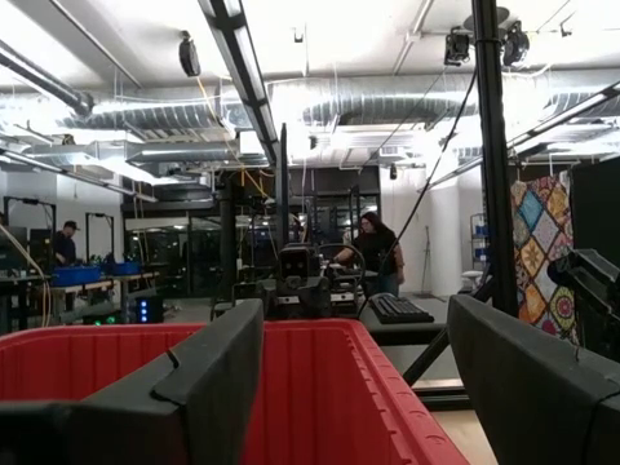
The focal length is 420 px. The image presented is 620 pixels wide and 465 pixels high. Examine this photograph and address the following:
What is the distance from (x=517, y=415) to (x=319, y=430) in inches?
20.56

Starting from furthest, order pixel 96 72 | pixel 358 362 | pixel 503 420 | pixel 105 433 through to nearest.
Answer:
pixel 96 72 → pixel 358 362 → pixel 503 420 → pixel 105 433

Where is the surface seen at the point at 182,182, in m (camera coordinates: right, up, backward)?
(-1.936, 0.755, -6.376)

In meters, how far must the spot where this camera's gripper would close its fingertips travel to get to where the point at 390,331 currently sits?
1.16

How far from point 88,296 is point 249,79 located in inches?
152.81

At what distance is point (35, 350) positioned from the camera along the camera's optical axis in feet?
1.73

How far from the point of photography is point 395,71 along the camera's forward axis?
4.39m

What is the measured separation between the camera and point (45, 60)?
155.73 inches

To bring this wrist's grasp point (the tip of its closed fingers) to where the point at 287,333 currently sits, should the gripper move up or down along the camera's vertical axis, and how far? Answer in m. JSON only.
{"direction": "down", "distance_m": 0.114}

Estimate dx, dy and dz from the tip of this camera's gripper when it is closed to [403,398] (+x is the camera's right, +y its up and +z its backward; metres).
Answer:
(0.045, -0.078, -0.137)

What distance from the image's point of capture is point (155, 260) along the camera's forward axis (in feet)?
20.69

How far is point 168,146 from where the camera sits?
18.390ft

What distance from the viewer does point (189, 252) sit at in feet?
20.88

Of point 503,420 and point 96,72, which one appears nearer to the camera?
point 503,420

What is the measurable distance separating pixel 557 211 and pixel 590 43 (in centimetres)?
162.1

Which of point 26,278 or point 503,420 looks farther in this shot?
point 26,278

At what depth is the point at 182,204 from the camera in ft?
21.04

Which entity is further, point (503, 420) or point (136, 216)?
point (136, 216)

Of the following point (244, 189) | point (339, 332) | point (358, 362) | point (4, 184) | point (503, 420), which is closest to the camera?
point (503, 420)

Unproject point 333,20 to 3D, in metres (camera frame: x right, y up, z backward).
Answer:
(0.201, 1.791, -3.524)

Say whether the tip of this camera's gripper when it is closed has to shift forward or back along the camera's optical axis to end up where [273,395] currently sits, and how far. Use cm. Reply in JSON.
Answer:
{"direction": "forward", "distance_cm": 43.6}

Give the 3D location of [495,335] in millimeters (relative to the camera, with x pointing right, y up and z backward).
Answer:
(37, -20, -82)

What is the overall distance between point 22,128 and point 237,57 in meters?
3.40

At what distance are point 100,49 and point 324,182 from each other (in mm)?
3330

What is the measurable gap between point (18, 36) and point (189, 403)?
15.368 ft

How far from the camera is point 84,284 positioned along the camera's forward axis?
4.70 meters

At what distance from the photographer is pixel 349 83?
4.38 meters
